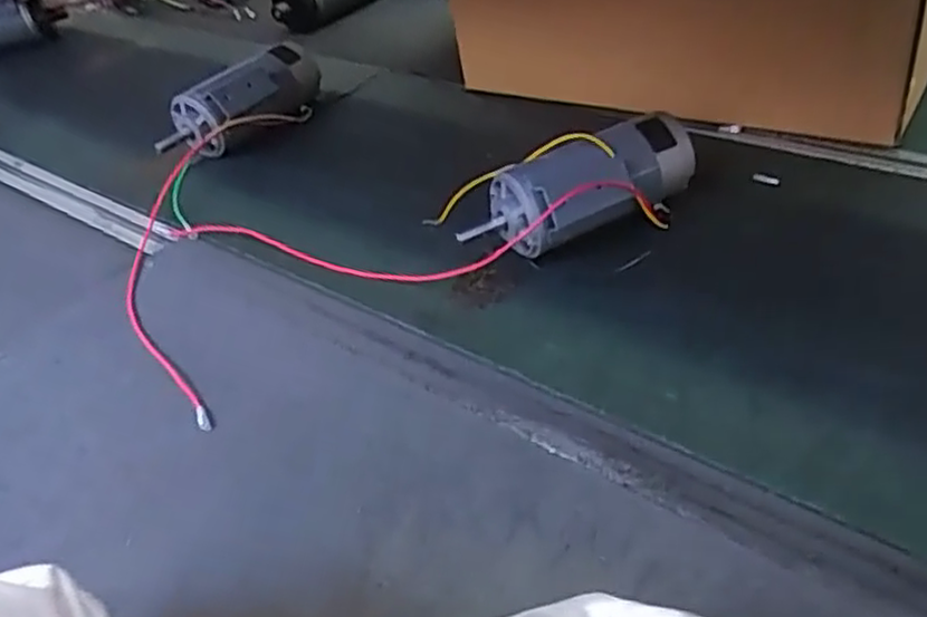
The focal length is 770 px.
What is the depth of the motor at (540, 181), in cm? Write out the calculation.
Edges: (457, 240), (690, 137)
Physical size ≈ 22.9 cm
Apparent size = sqrt((690 - 457)^2 + (240 - 137)^2) = 255 px
Depth = focal length * physical size / apparent size = 770 * 22.9 / 255 = 69.1 cm
